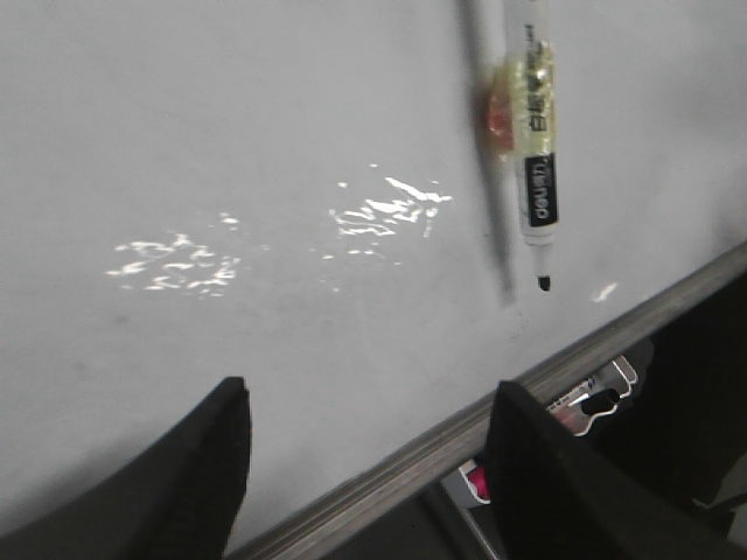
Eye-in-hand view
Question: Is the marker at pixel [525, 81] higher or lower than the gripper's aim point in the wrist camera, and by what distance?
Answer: 2.3 inches up

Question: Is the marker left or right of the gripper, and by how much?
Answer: 2.3 inches to the right

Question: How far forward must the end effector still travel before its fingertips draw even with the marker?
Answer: 4.8 inches

